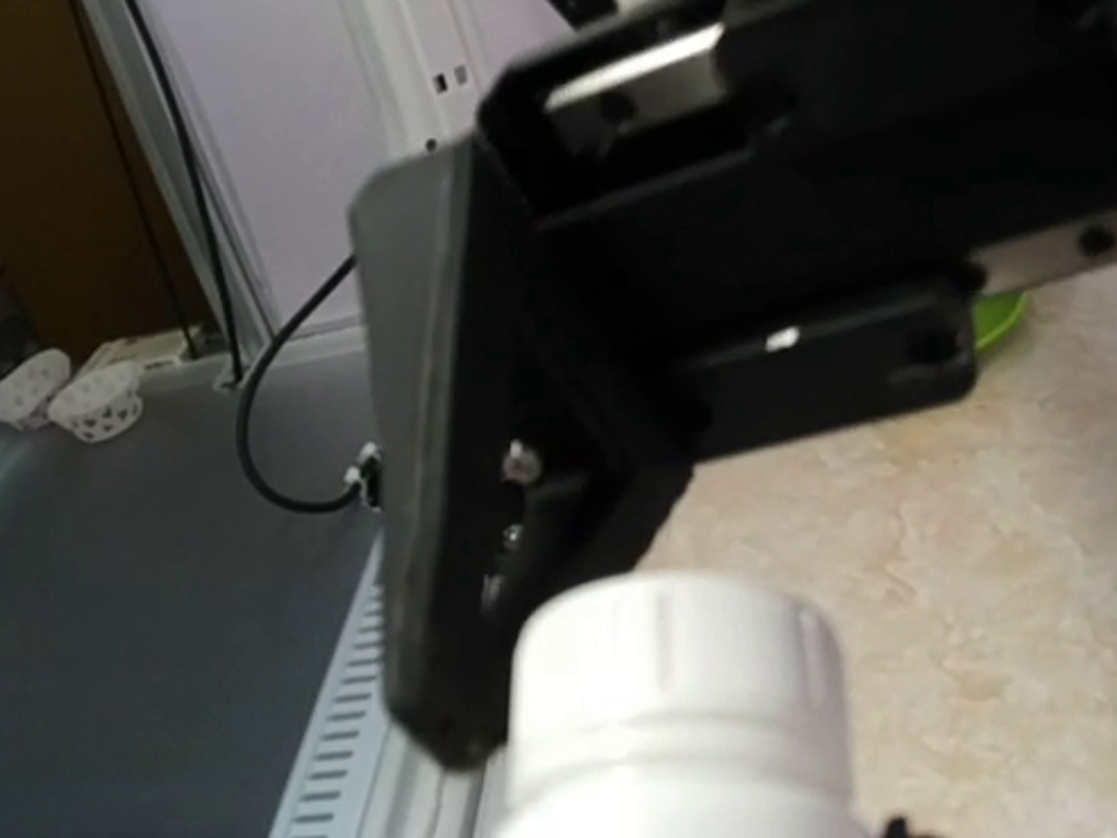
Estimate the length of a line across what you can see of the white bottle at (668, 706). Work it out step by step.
True size ≈ 2.7 cm
Opposite edges: (511, 706), (843, 706)
Size in pixels = 843 - 511 = 332 px
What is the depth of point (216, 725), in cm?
47.6
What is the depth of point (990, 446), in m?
0.52
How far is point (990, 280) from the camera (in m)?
0.16
